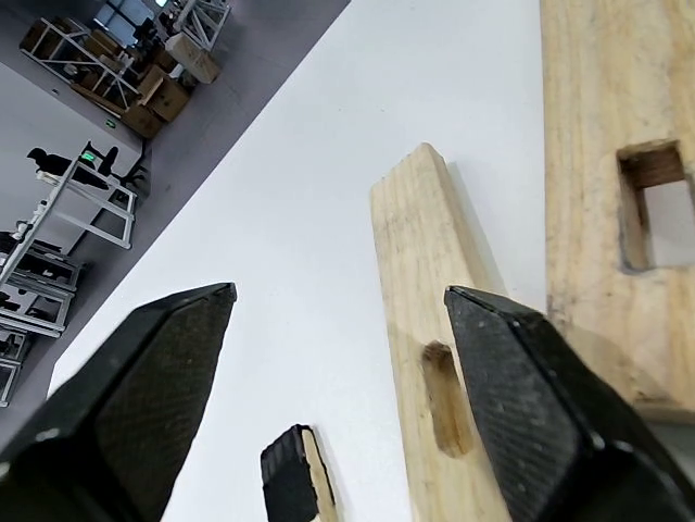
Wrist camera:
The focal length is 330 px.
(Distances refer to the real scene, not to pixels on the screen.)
<question>Estimate the distance that separates the spot at (311, 70) and the spot at (119, 404).</question>
<answer>0.348m</answer>
<question>Estimate the distance that separates the spot at (573, 86) and the spot at (646, 198).</question>
<answer>0.046m</answer>
<question>Estimate the distance that separates the spot at (409, 401) and the spot at (281, 168).</question>
<answer>0.227m</answer>
<question>Depth to the spot at (646, 198), please.</question>
<answer>0.105m</answer>
<question>depth from camera for the spot at (119, 404)</question>
<answer>0.053m</answer>
<question>How far into the scene is the spot at (409, 401), counting from the camera?</question>
<answer>0.106m</answer>
